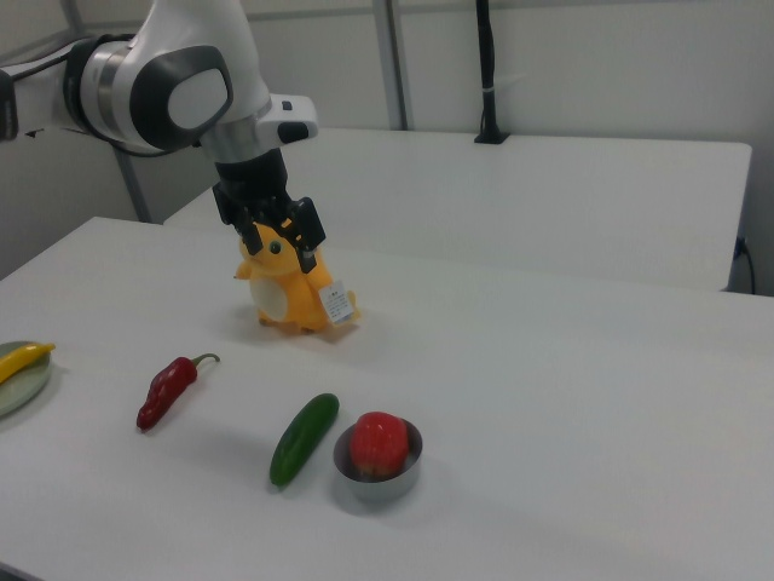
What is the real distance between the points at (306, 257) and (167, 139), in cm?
24.8
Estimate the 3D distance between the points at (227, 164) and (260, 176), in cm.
4.0
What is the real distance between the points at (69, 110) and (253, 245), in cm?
29.4
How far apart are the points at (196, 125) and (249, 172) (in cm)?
12.1
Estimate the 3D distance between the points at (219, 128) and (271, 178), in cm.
8.7
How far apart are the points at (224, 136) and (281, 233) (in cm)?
14.1
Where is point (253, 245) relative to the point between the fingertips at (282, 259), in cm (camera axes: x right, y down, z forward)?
-3.9, -1.9, 1.2
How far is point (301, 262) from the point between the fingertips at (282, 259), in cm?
5.3
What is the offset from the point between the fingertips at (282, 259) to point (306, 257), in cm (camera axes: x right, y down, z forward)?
3.6, -0.1, -4.9
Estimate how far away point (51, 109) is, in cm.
70.8
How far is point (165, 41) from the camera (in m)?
0.68
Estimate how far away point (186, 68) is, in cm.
67.6
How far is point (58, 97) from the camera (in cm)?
70.9
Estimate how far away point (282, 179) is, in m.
0.84
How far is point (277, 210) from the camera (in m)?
0.85
